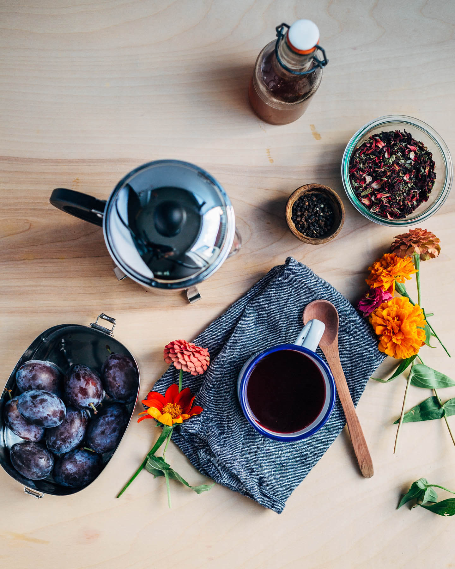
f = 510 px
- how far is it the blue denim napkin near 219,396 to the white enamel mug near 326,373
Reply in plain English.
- ~106 mm
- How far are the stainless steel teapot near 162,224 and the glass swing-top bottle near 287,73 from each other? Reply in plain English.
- approx 176 mm
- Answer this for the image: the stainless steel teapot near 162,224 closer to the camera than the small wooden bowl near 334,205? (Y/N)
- Y.
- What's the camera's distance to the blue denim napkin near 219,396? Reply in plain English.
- Close to 483 mm.
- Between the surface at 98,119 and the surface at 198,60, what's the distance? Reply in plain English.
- Estimated: 115 mm.
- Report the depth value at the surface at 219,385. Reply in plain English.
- The depth is 485 mm.
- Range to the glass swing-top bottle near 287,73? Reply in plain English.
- 434 mm, roughly.
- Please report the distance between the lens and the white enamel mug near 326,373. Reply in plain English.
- Close to 442 mm.
